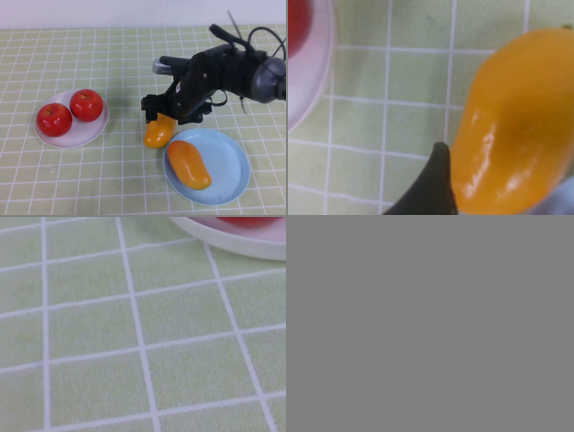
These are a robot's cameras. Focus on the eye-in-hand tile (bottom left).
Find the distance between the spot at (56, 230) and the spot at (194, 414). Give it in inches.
about 6.6 inches
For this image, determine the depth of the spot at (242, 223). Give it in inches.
about 13.0 inches
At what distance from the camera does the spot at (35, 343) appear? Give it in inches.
about 11.9 inches
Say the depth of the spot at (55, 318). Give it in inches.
about 12.4 inches
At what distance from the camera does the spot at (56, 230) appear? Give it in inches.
about 14.6 inches
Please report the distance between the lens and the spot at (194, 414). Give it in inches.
about 10.4 inches
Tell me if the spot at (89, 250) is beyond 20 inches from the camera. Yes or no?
no
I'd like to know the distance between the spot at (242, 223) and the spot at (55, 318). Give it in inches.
about 4.6 inches
